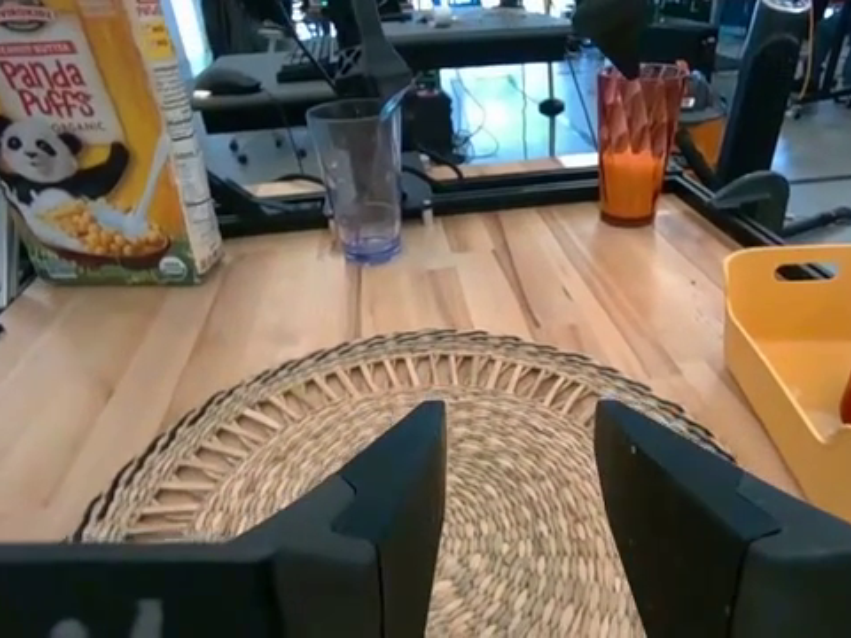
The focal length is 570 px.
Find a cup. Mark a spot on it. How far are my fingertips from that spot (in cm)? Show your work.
Where the fingertips would meet: at (530, 420), depth ≈ 10.9 cm
Cup: at (357, 132), depth ≈ 51.1 cm
Forward = object depth - fingertip depth = 51.1 - 10.9 = 40.2 cm
Right of the fingertips ≈ -11.5 cm
Down from the fingertips ≈ -18.9 cm
Distance = √(forward² + right² + down²) = √(40.2² + (-11.5)² + (-18.9)²) = 45.9 cm
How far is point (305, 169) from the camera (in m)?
1.046
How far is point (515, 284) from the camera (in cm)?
53.3
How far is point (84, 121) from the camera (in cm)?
47.5
